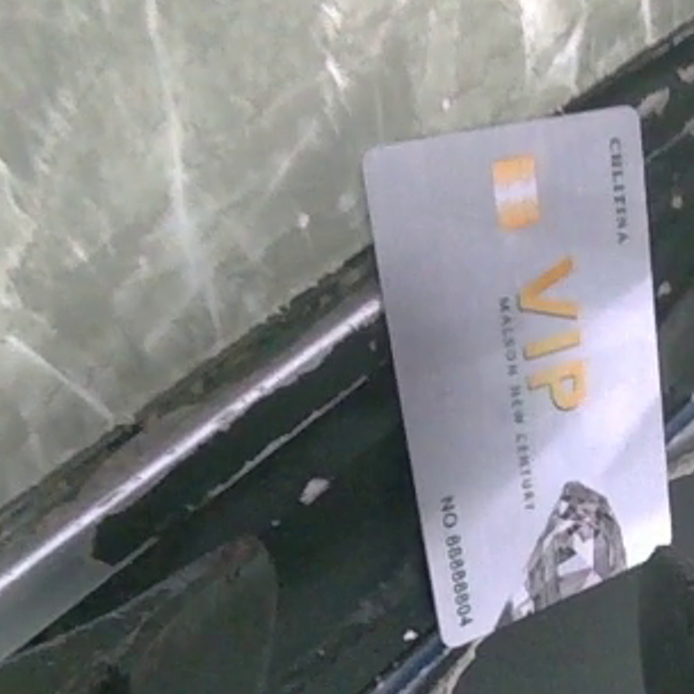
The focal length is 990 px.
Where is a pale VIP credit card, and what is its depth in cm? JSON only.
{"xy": [505, 206], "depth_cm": 16.0}
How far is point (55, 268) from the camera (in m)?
0.124
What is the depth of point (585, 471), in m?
0.183
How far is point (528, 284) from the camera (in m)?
0.167
